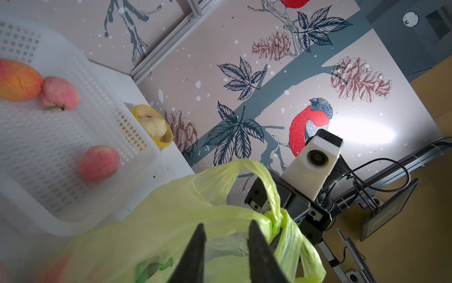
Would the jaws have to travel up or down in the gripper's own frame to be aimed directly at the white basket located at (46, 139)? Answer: down
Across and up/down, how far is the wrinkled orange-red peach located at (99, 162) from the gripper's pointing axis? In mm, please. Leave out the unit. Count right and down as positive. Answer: [-243, 90]
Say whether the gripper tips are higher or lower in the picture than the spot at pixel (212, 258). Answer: higher
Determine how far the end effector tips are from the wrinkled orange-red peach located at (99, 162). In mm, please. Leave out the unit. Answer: 322
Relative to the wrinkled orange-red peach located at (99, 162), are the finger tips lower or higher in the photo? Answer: lower
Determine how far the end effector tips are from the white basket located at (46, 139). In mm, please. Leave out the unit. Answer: 398
